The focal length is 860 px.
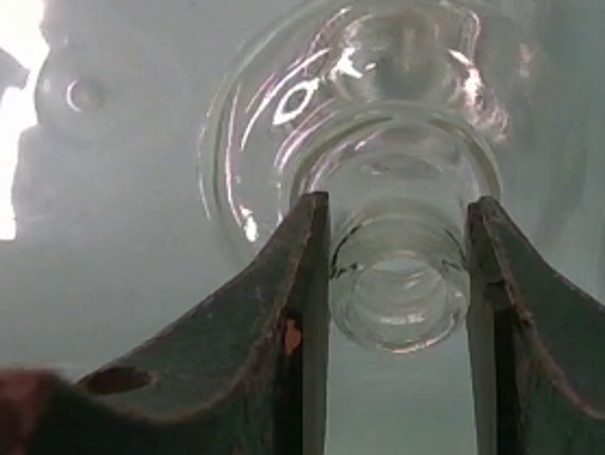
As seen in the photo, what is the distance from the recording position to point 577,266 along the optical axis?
21.2 centimetres

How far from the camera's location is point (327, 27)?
0.19 metres

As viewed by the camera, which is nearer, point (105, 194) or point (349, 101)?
point (349, 101)

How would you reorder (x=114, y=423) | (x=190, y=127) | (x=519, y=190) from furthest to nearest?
1. (x=190, y=127)
2. (x=519, y=190)
3. (x=114, y=423)

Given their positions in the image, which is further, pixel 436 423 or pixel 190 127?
pixel 436 423

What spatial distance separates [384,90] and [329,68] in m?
0.01

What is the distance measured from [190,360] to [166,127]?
5.74 inches

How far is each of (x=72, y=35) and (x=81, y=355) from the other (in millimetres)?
87

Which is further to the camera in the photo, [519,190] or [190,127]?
[190,127]

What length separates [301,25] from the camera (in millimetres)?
189

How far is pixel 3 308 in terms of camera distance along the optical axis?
0.24 meters

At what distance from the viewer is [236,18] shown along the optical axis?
216mm

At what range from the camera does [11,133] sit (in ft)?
0.74

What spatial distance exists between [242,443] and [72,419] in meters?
0.03

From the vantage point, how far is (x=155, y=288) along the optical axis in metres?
0.24

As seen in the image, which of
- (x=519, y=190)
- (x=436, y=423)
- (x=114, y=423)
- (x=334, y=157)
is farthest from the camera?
(x=436, y=423)

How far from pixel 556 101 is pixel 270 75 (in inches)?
2.69

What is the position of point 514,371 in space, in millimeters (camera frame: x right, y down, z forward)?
(23, 16, 94)

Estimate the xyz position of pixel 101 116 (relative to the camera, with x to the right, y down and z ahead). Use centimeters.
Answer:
(-5.1, -2.9, 22.4)

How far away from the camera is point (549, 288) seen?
10.1cm

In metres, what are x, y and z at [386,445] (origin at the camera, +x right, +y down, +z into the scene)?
(0.025, 0.062, 0.255)

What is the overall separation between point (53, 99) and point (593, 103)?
13.5 cm

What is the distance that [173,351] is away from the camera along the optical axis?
0.293ft
